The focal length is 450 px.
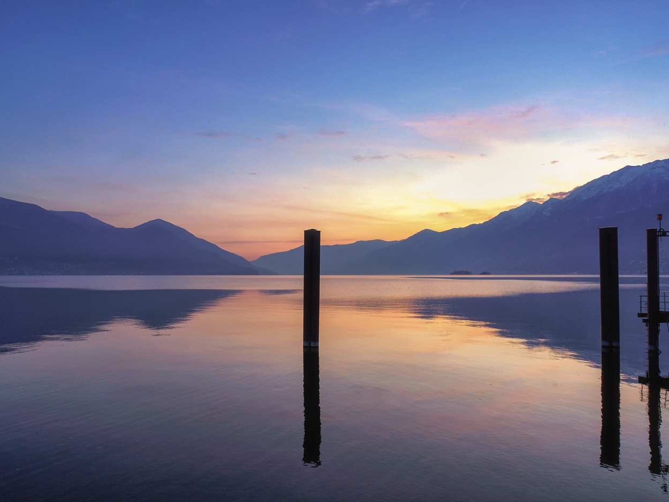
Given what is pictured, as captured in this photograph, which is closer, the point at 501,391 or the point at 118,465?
the point at 118,465

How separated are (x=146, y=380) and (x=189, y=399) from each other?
3.96 meters

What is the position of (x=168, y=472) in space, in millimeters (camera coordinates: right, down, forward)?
(-3966, 5326, 10520)

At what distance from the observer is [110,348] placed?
27.4 m

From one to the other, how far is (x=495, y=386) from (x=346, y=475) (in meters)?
11.1

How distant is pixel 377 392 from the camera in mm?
18535

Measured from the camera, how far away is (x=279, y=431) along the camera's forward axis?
543 inches

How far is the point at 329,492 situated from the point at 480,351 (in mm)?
20932

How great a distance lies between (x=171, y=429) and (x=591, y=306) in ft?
213

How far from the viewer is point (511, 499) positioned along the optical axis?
9.79 metres

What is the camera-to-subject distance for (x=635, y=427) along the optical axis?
48.8 feet

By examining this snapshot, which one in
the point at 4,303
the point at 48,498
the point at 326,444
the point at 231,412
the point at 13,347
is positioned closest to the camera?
the point at 48,498

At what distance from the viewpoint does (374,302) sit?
248 feet

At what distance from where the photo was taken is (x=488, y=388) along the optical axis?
19.4 meters

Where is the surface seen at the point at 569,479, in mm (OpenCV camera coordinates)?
(5642, 5500, 10921)

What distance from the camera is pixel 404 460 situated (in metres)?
11.7

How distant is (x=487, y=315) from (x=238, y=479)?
47445 millimetres

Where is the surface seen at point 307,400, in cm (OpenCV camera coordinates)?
(-107, 582, 1729)

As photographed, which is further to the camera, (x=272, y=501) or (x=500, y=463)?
(x=500, y=463)

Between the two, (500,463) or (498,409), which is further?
(498,409)

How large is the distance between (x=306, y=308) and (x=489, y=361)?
10.8m

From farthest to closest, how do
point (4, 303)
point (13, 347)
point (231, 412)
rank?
point (4, 303) > point (13, 347) > point (231, 412)

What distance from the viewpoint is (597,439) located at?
13.7 metres
